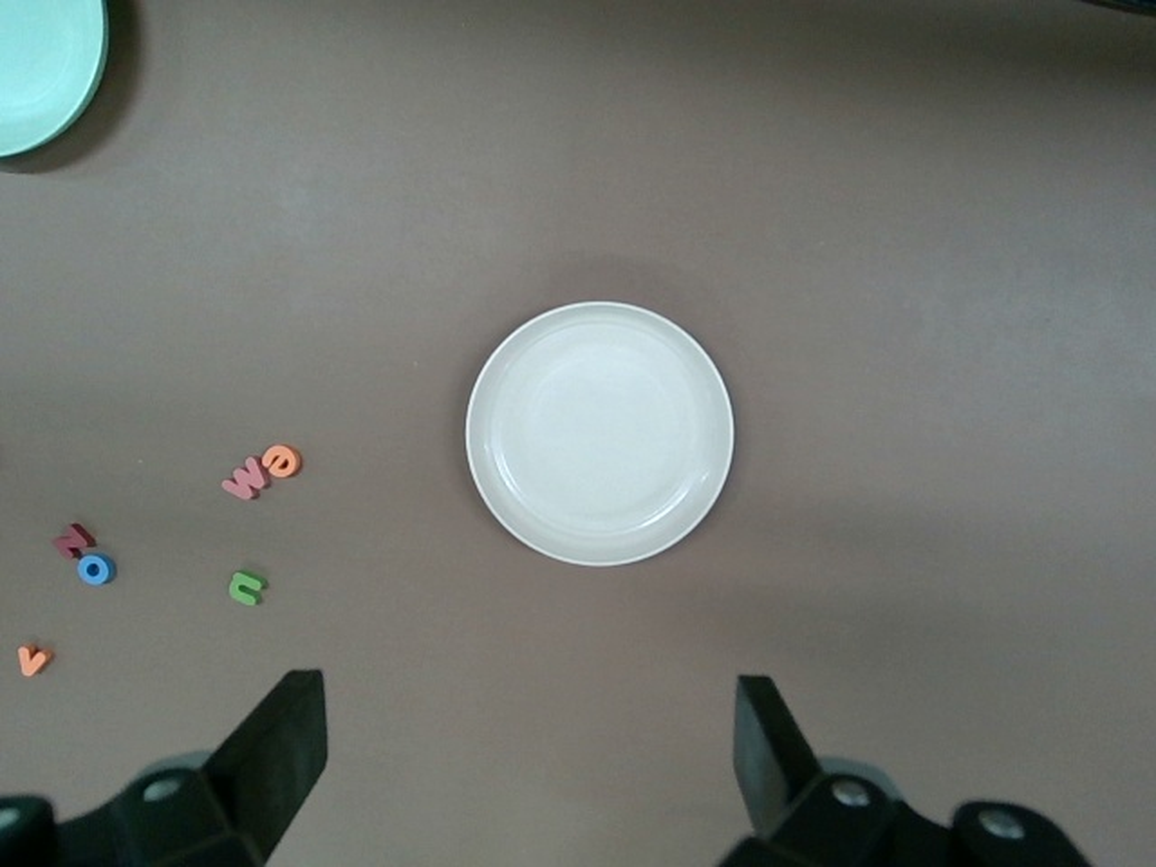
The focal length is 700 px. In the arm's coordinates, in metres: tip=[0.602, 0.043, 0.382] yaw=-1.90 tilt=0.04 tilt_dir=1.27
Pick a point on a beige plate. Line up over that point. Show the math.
Beige plate: pixel (600, 432)
Going straight down, the gripper lands at: (582, 455)
Gap right in the image ≈ 0.014 m
Gap up in the image ≈ 0.018 m
Image right, in the arm's axes = (cos(yaw), sin(yaw)) = (cos(-1.90), sin(-1.90)) = (-0.323, -0.946)
Image up, in the arm's axes = (-sin(yaw), cos(yaw)) = (0.946, -0.323)
Move = gap right × image right + gap up × image up = 0.014 × (-0.323, -0.946) + 0.018 × (0.946, -0.323) = (0.013, -0.019) m
Goal = tip + move = (0.602, 0.043) + (0.013, -0.019) = (0.615, 0.024) m
Distance to move = √(0.013² + (-0.019)²) = 0.023 m
Already lined up (within 0.02 m)? 0.023 ≥ 0.02, so no
